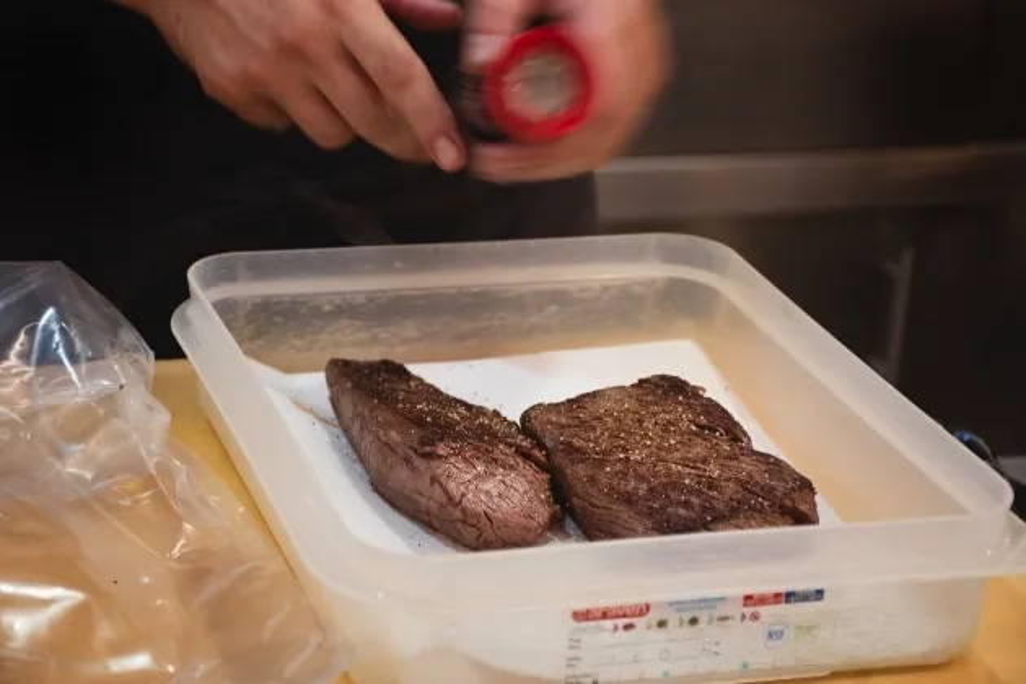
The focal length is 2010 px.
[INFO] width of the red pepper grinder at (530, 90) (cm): 5
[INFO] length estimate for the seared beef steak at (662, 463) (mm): 146
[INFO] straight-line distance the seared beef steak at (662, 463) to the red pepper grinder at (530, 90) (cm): 19
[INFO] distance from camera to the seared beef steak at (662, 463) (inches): 39
